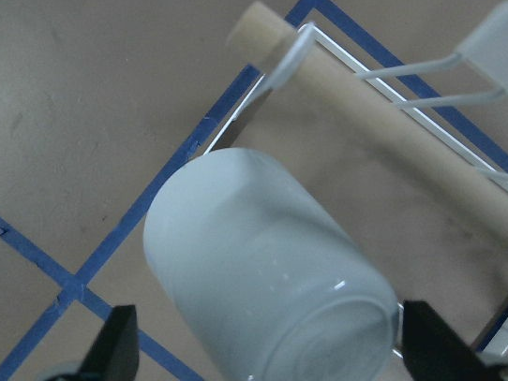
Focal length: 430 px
1. how far up or down should you move the gripper, in its own frame, to line up on the IKEA cup located at (261, 278)? Give it in mm.
Up 25 mm.
2. How far does the IKEA cup located at (261, 278) sit to either side of the jaws? Give it in mm.
Left 4 mm.
